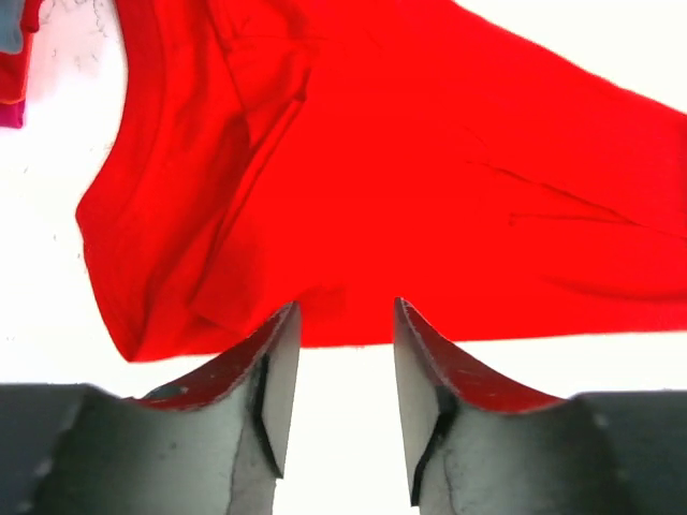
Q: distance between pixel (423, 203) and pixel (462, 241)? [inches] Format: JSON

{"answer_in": 1.6}

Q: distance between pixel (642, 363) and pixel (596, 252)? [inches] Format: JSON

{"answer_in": 4.6}

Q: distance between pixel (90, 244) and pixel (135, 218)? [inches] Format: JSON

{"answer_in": 0.9}

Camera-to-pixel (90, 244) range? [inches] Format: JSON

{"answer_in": 7.8}

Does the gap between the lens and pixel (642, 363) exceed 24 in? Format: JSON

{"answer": false}

